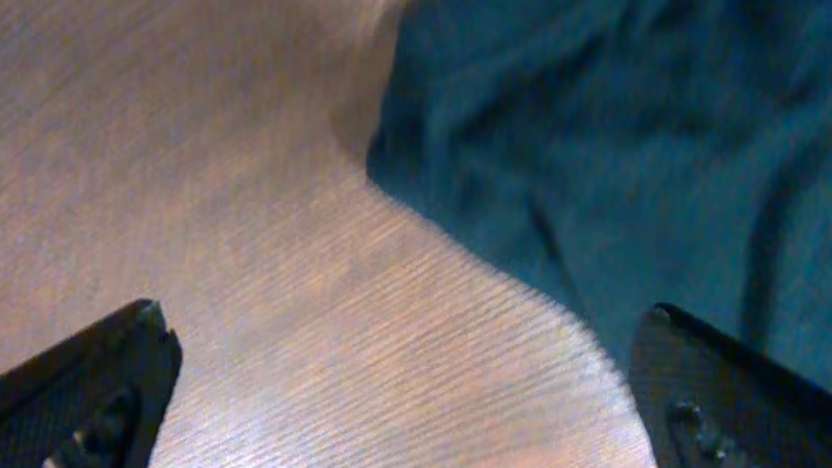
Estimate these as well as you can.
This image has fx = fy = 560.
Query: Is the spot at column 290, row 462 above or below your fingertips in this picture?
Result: Below.
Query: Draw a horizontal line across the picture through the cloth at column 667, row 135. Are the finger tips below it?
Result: Yes.
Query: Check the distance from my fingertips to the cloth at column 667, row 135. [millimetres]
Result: Approximately 106 mm.
